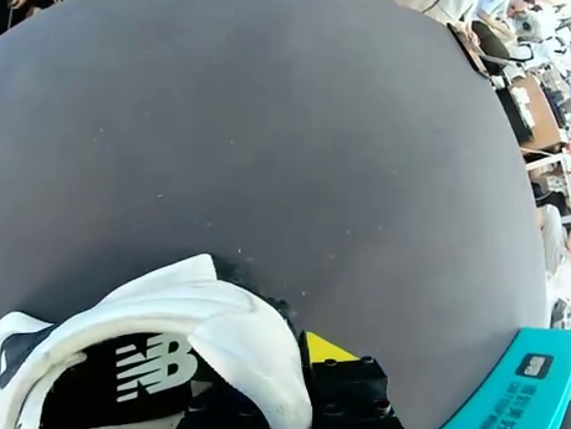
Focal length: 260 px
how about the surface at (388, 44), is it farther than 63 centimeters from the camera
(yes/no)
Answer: no
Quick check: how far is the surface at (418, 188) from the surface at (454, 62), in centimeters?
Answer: 34 centimeters
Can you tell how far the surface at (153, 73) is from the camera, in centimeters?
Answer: 17 centimeters
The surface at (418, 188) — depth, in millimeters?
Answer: 240 millimeters
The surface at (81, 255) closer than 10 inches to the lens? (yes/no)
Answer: yes
